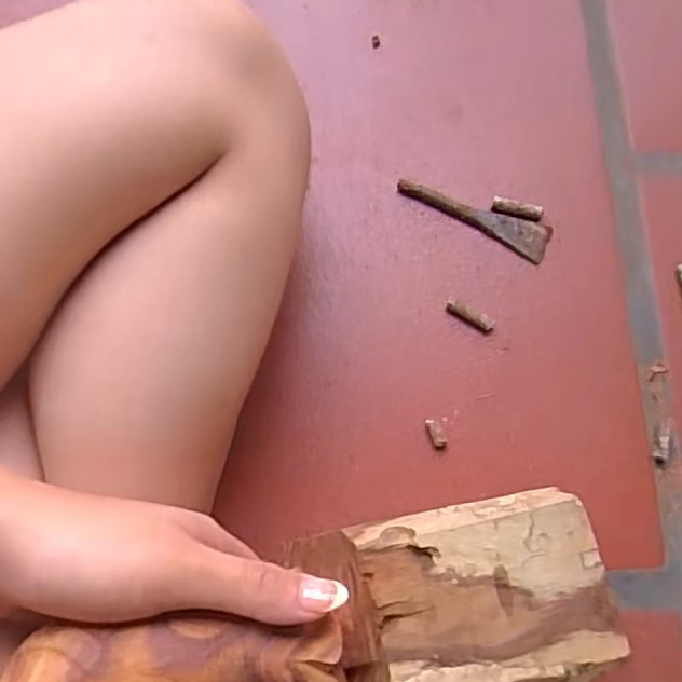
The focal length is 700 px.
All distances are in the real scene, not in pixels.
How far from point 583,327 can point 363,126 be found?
190mm

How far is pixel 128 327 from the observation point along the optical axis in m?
0.291

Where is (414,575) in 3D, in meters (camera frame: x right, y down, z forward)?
(0.028, 0.090, 0.269)

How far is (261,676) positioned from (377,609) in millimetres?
47

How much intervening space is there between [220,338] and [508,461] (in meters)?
0.186

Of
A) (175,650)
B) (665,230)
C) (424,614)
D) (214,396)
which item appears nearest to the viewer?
(175,650)

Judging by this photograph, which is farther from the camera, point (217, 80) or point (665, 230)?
point (665, 230)

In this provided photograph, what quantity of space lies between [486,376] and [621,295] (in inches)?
4.11

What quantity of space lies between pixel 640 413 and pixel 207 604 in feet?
0.934

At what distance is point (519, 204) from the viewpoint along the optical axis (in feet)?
1.456

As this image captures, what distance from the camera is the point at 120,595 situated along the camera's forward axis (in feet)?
0.751

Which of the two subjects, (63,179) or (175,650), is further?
(63,179)

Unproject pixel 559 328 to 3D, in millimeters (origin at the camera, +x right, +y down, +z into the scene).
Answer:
(132, -8, 423)

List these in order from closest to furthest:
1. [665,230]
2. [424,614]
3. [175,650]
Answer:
[175,650] < [424,614] < [665,230]

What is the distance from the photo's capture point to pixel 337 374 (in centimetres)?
40.6

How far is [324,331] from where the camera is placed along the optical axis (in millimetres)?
415

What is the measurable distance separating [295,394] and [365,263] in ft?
0.303

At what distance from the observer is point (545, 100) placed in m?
0.471

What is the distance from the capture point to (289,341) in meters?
0.412

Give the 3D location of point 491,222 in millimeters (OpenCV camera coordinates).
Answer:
(95, -75, 441)

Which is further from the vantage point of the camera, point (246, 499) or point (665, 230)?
point (665, 230)

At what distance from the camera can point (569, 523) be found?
304mm

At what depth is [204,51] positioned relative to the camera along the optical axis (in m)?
0.309
